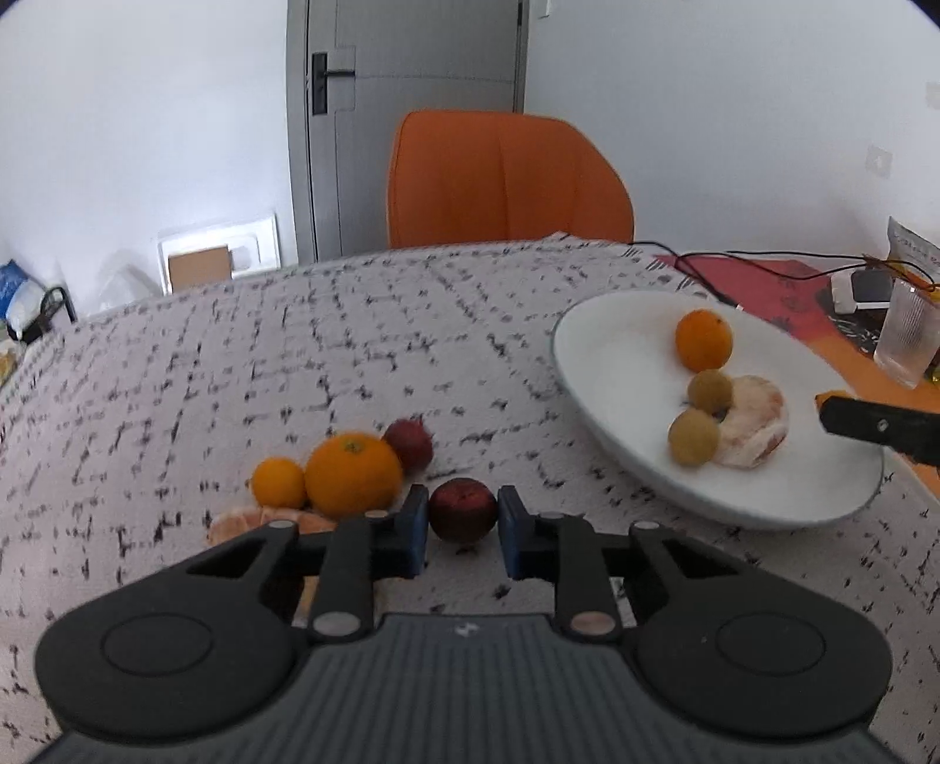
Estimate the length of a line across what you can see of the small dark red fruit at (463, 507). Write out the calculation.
Physical span ≈ 2.2 cm
Edge pixels: (463, 478), (463, 544)
Apparent span = 544 - 478 = 66 px
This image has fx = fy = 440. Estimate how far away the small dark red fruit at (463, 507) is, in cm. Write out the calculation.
Depth = focal length × physical span / apparent span = 440 × 2.2 / 66 = 14.7 cm
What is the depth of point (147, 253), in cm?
124.8
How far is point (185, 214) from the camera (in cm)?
124.4
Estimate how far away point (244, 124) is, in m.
1.153
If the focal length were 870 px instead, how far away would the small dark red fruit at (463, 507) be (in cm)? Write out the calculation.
Depth = focal length × physical span / apparent span = 870 × 2.2 / 66 = 29.0 cm
